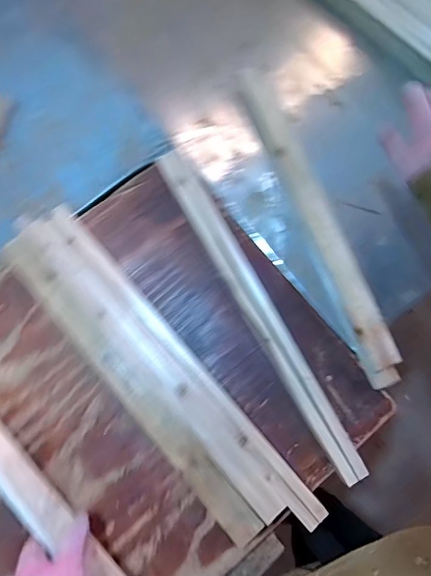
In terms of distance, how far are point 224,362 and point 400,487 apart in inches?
38.69

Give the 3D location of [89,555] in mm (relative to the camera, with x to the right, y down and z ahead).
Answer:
(-141, 305, 491)

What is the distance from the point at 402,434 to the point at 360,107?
3.186ft

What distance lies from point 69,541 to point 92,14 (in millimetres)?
790

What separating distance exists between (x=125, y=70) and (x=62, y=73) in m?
0.110

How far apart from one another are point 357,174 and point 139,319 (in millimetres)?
360

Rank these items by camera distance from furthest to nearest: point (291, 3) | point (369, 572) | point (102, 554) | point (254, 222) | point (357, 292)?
point (291, 3), point (254, 222), point (357, 292), point (102, 554), point (369, 572)

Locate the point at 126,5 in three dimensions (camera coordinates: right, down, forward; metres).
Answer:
(-0.145, -0.469, 0.721)

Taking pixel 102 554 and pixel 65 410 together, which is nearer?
pixel 102 554

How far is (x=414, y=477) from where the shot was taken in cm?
121.1

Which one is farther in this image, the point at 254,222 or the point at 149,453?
the point at 254,222

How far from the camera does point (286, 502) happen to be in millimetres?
490

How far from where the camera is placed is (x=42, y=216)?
0.613 meters

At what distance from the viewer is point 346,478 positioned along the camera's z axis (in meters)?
0.493

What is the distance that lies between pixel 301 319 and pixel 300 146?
10.32 inches

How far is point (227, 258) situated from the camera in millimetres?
571

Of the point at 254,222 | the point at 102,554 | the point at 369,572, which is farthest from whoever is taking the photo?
the point at 254,222

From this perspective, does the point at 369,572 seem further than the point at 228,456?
No

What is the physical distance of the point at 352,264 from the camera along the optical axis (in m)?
0.578

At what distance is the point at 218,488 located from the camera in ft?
1.709

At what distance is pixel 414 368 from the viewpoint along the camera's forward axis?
1191 millimetres

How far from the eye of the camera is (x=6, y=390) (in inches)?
23.13

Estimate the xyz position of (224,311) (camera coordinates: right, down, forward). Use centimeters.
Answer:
(1.5, 3.5, 60.0)
